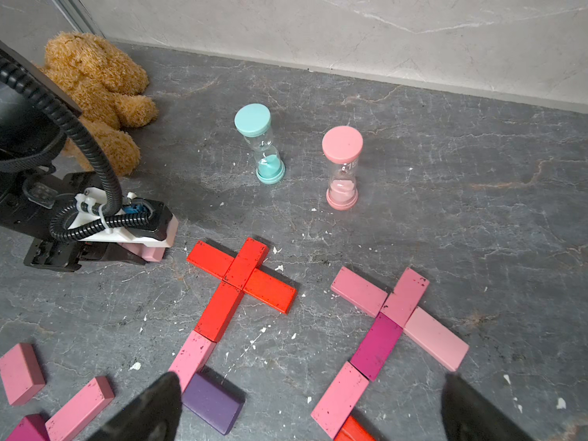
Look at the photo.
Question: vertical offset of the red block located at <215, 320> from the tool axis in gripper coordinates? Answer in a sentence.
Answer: The gripper should go 13.0cm down.

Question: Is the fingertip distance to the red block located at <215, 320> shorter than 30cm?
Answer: Yep

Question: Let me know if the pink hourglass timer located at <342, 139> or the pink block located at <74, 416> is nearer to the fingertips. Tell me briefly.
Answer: The nearer one: the pink hourglass timer.

